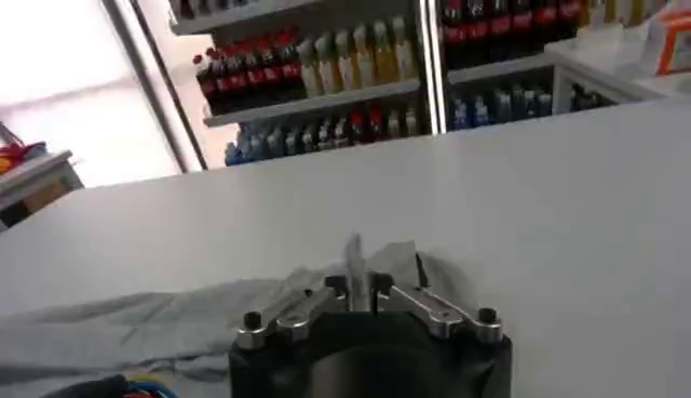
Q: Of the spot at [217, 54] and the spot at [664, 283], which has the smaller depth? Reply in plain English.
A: The spot at [664, 283] is closer to the camera.
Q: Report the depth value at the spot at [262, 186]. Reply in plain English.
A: Depth: 0.60 meters.
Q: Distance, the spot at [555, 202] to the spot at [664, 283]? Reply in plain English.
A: It comes to 0.14 meters.
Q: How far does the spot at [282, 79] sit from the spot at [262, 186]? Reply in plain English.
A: I get 0.91 meters.
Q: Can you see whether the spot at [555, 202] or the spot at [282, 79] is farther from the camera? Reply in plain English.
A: The spot at [282, 79] is deeper.
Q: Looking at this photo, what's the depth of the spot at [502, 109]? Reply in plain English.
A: 1.29 meters from the camera.
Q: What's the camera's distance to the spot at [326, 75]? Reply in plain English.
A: Around 1.34 meters.
